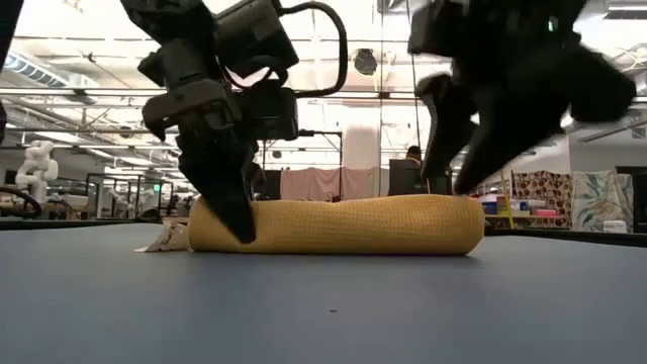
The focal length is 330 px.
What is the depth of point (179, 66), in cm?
30.1
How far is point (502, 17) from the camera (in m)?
0.235
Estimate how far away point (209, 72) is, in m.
0.307
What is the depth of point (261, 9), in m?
0.295
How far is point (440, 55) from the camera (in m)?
0.278
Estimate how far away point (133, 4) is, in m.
0.308
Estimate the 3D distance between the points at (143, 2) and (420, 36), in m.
0.255
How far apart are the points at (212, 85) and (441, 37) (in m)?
0.161
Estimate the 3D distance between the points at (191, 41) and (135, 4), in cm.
6.0
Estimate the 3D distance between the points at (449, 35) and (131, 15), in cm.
28.7
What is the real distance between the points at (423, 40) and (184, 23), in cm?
23.5
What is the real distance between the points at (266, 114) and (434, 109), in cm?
15.2
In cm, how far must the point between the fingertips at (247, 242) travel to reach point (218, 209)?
3.6
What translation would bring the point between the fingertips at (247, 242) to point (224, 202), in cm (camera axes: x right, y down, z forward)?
-1.6, -3.3, -0.8
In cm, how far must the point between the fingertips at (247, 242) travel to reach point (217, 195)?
4.5
